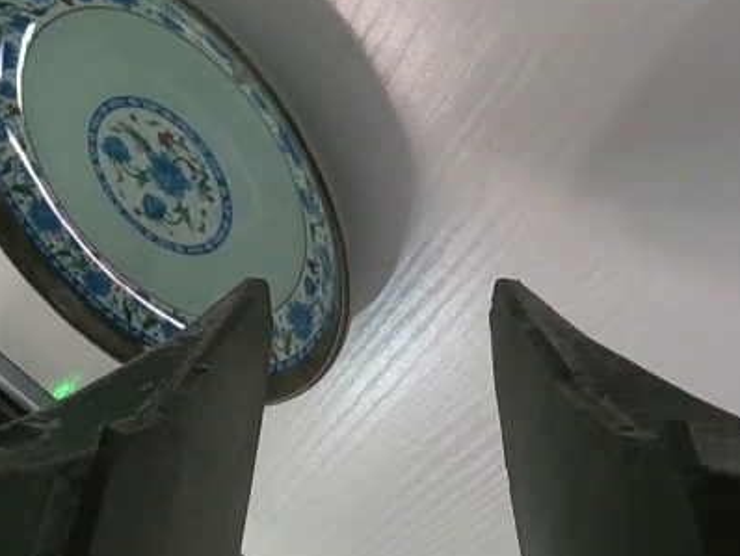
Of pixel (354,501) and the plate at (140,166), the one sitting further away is pixel (354,501).
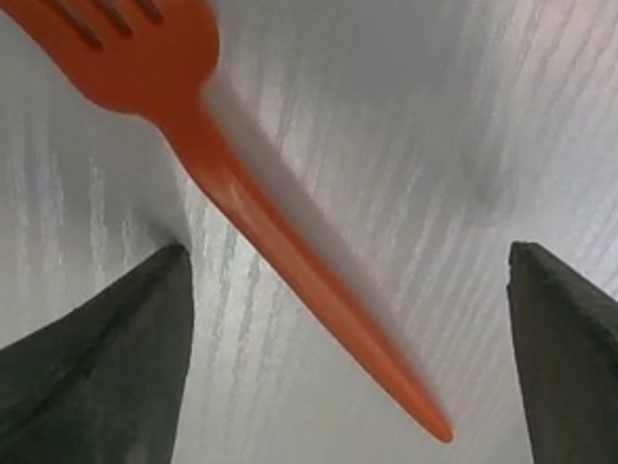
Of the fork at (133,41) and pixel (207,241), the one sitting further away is pixel (207,241).
